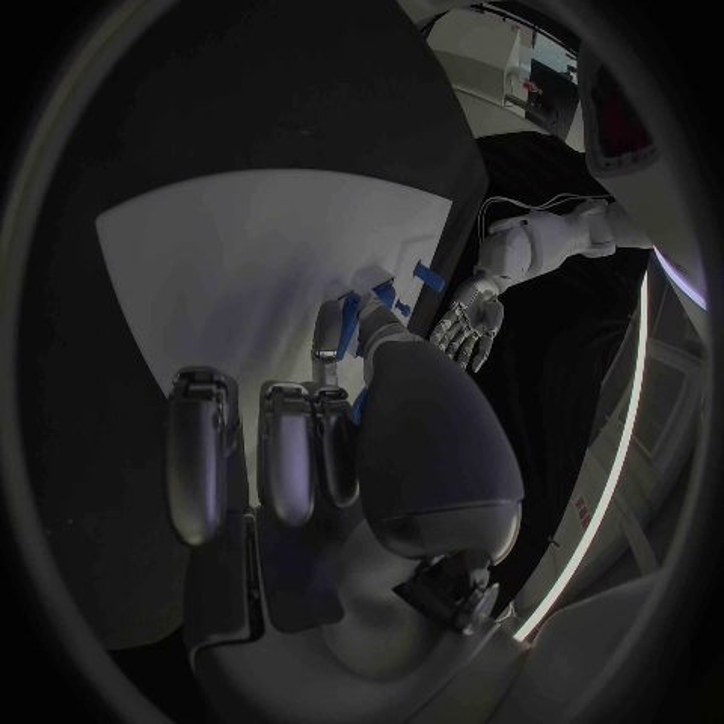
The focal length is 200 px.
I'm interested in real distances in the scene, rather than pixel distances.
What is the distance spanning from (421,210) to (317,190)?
17.5 centimetres

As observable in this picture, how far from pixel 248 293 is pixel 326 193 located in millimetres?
66

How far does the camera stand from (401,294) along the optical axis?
302 millimetres

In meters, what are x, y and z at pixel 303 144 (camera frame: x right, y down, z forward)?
(-0.026, -0.087, 0.078)

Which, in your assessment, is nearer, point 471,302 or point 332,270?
point 332,270

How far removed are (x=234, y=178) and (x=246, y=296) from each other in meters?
0.050

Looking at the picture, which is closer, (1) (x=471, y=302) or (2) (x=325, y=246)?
(2) (x=325, y=246)

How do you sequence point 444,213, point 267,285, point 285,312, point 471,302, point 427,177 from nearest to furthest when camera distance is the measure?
point 267,285
point 285,312
point 427,177
point 444,213
point 471,302

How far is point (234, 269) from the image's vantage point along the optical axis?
3.38 inches

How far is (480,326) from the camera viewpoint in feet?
1.204

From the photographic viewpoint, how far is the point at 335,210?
120mm

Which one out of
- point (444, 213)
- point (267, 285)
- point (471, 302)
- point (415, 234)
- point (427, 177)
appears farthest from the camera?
point (471, 302)

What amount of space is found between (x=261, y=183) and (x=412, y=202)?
17.7cm

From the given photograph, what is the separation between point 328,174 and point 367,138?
3.9 centimetres

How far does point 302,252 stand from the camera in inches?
4.62

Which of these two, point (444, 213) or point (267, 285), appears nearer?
point (267, 285)

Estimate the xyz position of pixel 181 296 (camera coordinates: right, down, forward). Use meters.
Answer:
(-0.078, -0.023, 0.069)

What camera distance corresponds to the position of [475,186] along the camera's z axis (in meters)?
0.386

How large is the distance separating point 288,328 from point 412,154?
170 millimetres

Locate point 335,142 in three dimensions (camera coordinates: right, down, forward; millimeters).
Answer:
(-12, -100, 90)

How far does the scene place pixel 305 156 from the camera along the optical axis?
0.082 metres

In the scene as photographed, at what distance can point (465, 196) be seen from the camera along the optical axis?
14.07 inches

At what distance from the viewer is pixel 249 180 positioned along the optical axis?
0.224 ft
